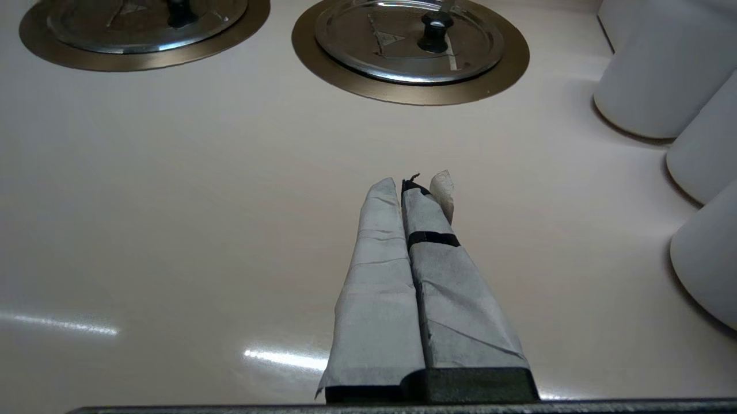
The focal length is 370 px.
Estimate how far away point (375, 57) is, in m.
0.408
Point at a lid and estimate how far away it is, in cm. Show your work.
Location: (106, 26)
Endpoints: (48, 27), (228, 27)
Size in pixels = 228 − 48 = 180 px
Physical size ≈ 19.9 cm
Depth = focal length × physical size ÷ size in pixels = 370 × 19.9 ÷ 180 = 40.9 cm
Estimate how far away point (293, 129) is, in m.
0.339
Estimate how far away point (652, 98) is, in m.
0.323
